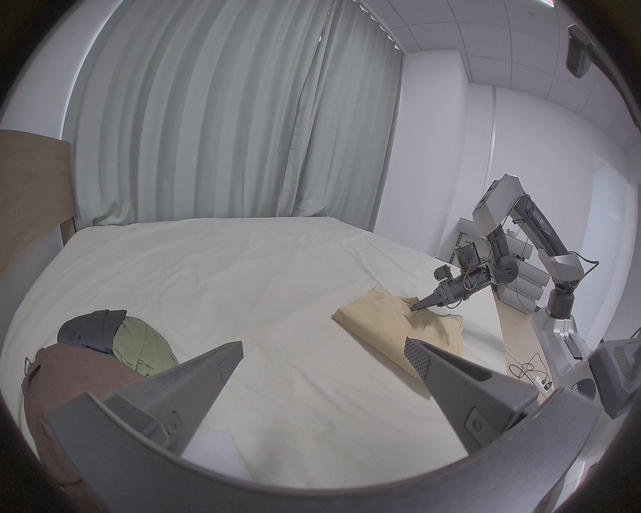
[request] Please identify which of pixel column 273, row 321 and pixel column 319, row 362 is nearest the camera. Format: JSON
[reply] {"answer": "pixel column 319, row 362"}
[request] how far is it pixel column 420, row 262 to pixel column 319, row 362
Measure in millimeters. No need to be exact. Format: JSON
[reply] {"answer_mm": 832}
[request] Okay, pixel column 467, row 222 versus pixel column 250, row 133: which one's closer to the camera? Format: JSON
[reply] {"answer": "pixel column 250, row 133"}
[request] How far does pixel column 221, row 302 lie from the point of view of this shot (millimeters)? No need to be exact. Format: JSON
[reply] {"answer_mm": 340}
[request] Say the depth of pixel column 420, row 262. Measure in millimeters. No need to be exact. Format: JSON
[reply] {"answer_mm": 870}
